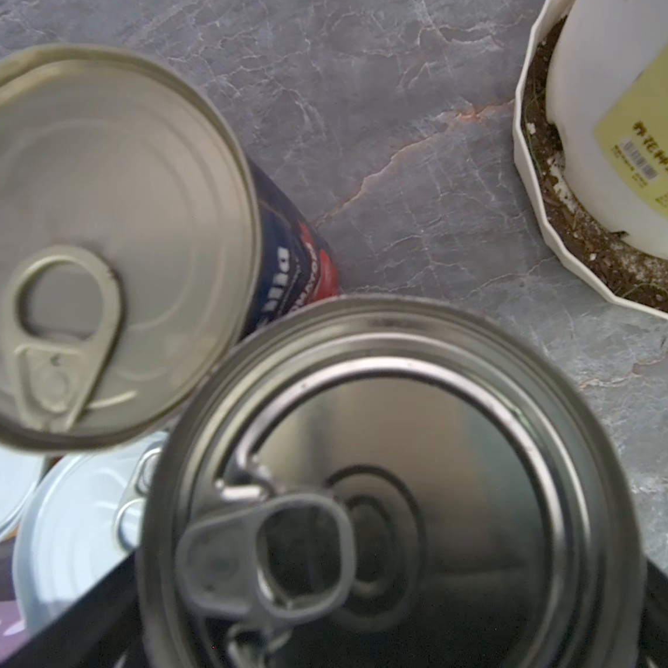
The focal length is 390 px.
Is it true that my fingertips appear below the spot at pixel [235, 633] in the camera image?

No.

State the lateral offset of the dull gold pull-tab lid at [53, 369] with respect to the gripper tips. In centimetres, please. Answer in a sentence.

My estimate is 6.3 cm left.

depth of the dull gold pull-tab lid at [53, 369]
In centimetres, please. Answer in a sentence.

It's about 7.5 cm away.

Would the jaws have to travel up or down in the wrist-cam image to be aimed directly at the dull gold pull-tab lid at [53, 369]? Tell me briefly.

Direction: up.

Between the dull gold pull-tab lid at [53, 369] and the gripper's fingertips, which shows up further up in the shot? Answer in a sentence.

In the shot, the dull gold pull-tab lid at [53, 369] appears further up.

